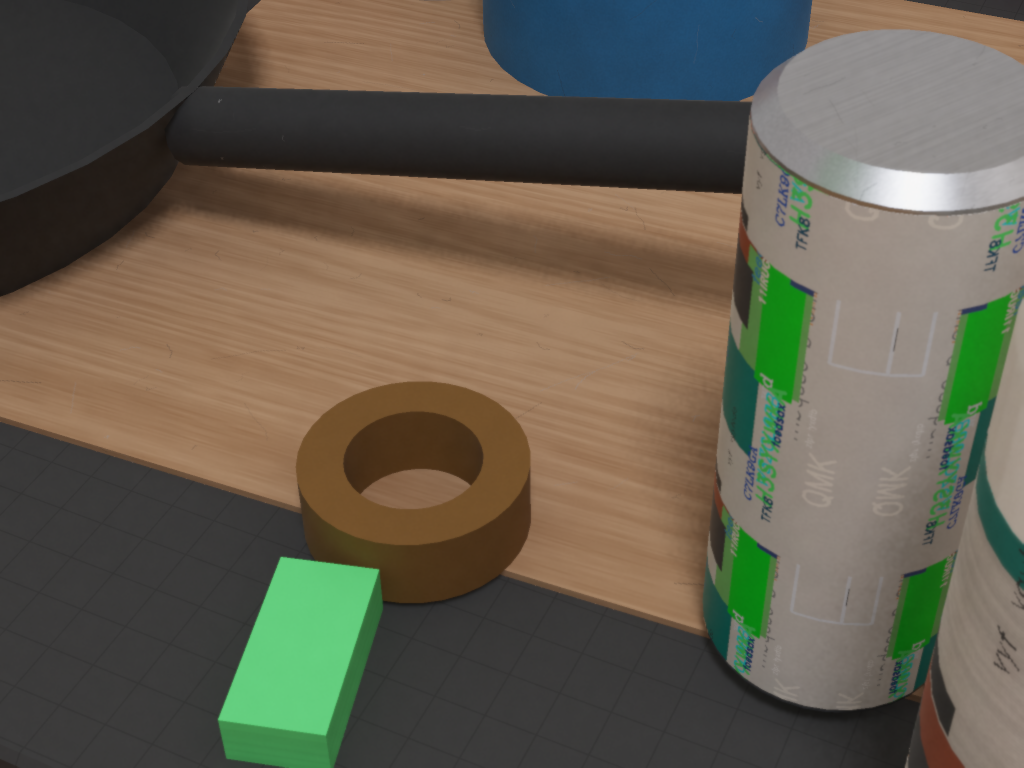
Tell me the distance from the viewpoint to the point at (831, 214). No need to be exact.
257 mm.
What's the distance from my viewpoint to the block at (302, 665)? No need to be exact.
336 mm.
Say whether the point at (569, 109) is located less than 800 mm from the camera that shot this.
Yes.
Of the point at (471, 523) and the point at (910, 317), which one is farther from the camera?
The point at (471, 523).
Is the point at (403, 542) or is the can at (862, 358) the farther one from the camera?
The point at (403, 542).
